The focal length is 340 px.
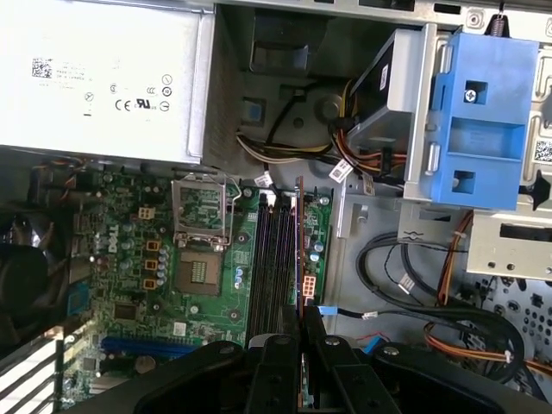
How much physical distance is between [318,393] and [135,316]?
0.896 ft

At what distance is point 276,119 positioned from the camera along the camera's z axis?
1.067 ft

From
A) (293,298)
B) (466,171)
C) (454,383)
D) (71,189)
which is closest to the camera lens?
(454,383)

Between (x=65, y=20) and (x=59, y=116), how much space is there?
1.90 inches

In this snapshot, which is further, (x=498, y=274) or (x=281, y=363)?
(x=498, y=274)

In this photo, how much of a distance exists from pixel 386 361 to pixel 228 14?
0.179 m

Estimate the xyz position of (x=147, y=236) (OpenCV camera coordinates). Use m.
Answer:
(-0.123, 0.024, 0.322)

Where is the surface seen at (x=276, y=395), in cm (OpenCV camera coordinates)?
(0.0, 4.2, 7.7)

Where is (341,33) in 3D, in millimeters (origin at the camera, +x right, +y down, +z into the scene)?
(37, -102, 193)

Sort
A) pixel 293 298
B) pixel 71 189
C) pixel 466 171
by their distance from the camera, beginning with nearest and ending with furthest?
pixel 466 171 < pixel 71 189 < pixel 293 298

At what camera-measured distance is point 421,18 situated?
0.163 metres

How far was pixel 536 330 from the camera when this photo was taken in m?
0.252

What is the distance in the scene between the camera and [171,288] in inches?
12.85

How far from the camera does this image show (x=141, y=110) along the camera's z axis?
17.5cm

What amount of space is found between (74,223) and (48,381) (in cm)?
15.1

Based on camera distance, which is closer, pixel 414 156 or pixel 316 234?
pixel 414 156

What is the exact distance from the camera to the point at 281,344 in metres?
0.107

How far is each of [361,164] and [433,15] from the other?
0.454 ft

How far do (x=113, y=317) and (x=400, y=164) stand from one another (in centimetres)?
30.7

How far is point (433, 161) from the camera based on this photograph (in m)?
0.171

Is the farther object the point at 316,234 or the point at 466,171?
the point at 316,234

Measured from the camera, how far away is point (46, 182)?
263mm

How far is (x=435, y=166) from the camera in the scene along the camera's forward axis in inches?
6.71
